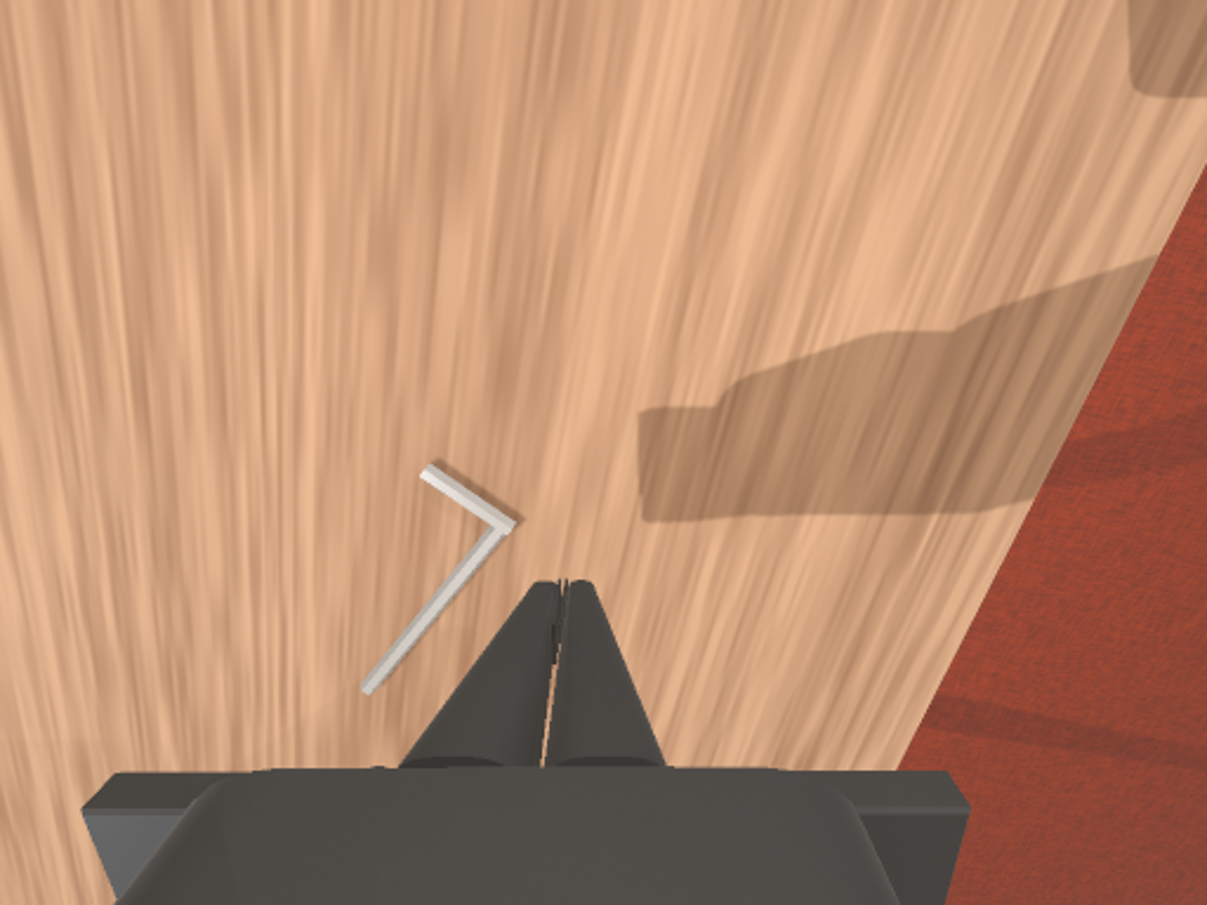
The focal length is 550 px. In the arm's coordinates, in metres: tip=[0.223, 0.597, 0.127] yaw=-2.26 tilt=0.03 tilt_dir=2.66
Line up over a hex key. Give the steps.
Hex key: pixel (453, 580)
Spot straight below the gripper: (571, 531)
Error right in the picture ≈ -0.034 m
Error up in the picture ≈ -0.014 m
Picture right, in the arm's axes = (cos(yaw), sin(yaw)) = (cos(-2.26), sin(-2.26)) = (-0.636, -0.772)
Picture up, in the arm's axes = (-sin(yaw), cos(yaw)) = (0.772, -0.636)
Move = error right * picture right + error up * picture up = -0.034 * (-0.636, -0.772) + (-0.014) * (0.772, -0.636) = (0.011, 0.035) m
Goal = tip + move = (0.223, 0.597) + (0.011, 0.035) = (0.234, 0.632) m
Length of the move = sqrt(0.011^2 + 0.035^2) = 0.037 m
Lined up already (within 0.02 m)? 0.037 >= 0.02, so no
